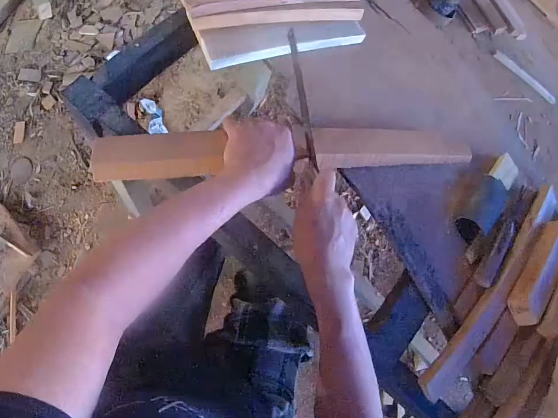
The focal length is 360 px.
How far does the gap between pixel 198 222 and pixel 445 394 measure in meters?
0.41

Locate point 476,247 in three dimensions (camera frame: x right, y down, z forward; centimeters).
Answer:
(30.4, 5.5, 48.4)

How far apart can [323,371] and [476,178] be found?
0.40 meters

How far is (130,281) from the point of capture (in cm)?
26.1

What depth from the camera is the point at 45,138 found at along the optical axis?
1.05 meters

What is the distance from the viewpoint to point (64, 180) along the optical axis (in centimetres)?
102.8

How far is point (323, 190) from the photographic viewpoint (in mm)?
407

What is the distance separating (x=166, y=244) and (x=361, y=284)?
917 millimetres

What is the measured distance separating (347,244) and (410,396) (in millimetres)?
253

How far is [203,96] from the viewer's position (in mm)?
1184

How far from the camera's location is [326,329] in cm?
36.5

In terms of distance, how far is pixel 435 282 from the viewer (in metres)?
0.47

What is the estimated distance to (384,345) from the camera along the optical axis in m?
0.44

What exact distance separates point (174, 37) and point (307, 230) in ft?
1.31

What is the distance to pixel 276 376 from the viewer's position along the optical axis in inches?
20.31

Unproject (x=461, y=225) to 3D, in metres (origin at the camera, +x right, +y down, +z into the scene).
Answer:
(0.279, 0.023, 0.495)

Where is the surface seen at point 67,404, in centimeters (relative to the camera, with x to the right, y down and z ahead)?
(-11.7, 11.6, 16.0)
